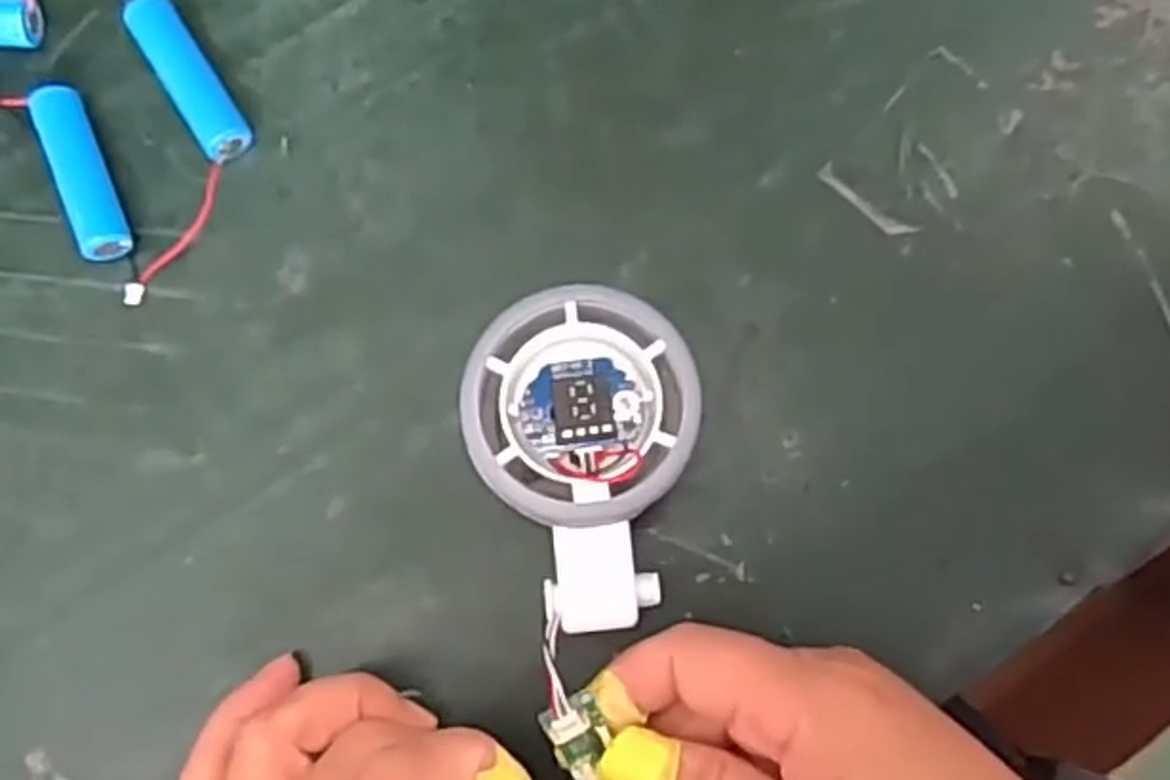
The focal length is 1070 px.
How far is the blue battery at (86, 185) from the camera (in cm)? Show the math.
Edges: (46, 85), (112, 263)
True span: about 5.5 cm
Span in the image = sqrt((112 - 46)^2 + (263 - 85)^2) = 190 px
Distance = focal length * true span / span in the image = 1070 * 5.5 / 190 = 31.0 cm
